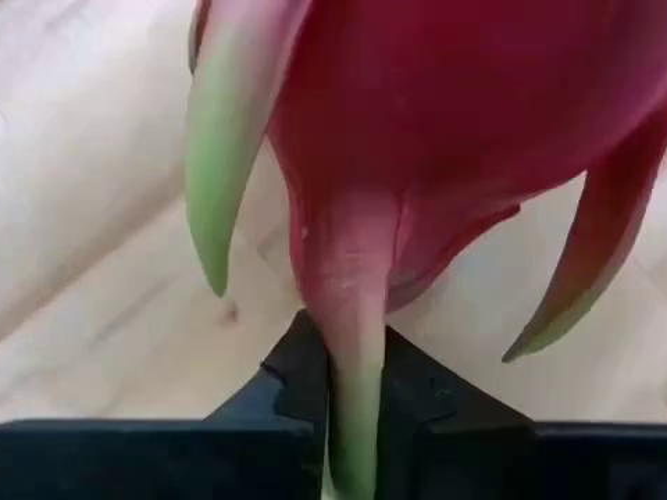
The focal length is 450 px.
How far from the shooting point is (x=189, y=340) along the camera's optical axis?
118mm

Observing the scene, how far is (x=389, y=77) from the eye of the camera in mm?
74

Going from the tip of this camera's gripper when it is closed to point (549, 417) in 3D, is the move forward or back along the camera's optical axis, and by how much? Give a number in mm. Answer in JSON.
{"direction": "forward", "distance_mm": 26}

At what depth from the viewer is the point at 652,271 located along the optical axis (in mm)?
144

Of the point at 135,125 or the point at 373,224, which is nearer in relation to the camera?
the point at 373,224

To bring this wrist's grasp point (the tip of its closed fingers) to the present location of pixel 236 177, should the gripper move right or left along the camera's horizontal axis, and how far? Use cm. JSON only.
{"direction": "left", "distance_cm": 2.0}

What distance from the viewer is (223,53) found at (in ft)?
0.231

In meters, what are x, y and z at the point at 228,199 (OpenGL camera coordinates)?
(-0.020, 0.009, -0.083)

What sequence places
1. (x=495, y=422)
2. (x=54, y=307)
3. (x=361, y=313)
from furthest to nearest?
(x=54, y=307), (x=361, y=313), (x=495, y=422)

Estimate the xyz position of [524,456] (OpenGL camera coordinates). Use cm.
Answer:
(1.5, -1.7, -3.7)

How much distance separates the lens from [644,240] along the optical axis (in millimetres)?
144

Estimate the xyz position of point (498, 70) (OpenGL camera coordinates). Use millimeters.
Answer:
(26, 29, -74)

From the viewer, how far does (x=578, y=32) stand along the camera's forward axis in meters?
0.071

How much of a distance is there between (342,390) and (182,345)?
0.056m

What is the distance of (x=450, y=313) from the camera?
0.431 feet

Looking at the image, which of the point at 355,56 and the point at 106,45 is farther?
the point at 106,45

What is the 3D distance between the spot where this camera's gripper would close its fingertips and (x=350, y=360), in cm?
2.6

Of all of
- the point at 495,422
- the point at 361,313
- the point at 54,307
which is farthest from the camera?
the point at 54,307

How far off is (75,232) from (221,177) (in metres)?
0.059

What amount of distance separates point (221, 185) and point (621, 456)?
0.068 metres

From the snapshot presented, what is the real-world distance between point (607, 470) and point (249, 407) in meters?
0.041

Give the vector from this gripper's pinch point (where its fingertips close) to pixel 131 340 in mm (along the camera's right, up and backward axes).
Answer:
(-56, -4, -5)

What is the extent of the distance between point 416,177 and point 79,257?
88 mm

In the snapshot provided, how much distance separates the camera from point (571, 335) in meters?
0.138

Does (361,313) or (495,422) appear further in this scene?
(361,313)

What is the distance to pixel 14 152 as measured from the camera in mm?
111

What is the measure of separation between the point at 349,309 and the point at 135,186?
0.070m
